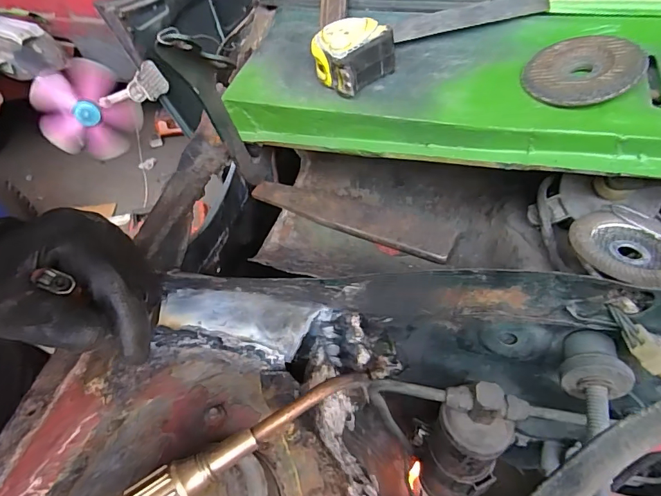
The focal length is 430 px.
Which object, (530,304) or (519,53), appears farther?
(519,53)

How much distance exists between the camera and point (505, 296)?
317mm

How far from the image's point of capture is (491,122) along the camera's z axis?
0.330m

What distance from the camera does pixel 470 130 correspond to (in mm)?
336

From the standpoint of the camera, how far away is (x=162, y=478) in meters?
0.214

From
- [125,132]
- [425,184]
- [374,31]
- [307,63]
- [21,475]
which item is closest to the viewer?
[21,475]

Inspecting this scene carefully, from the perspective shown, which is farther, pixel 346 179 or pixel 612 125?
pixel 346 179

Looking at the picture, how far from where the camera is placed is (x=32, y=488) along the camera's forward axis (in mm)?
258

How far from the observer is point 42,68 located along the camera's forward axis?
147.8cm

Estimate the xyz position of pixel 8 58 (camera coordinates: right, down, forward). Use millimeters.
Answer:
(-1100, -646, 1463)

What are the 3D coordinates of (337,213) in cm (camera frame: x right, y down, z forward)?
(0.7, -3.9, 48.6)

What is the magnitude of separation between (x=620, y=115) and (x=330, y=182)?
0.998 feet

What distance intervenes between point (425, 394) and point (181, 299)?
228mm

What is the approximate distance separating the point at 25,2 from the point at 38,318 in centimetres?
212.1

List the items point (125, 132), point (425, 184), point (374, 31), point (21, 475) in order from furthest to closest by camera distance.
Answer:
point (125, 132)
point (425, 184)
point (374, 31)
point (21, 475)

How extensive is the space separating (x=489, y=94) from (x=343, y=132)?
0.412 feet

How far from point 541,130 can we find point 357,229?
0.203 m

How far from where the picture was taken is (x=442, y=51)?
40.0 cm

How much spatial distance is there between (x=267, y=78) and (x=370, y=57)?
0.396ft

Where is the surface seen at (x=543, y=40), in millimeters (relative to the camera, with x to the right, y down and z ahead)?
(183, -179, 373)

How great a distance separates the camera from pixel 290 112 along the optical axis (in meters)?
0.400

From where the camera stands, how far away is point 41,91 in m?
1.330
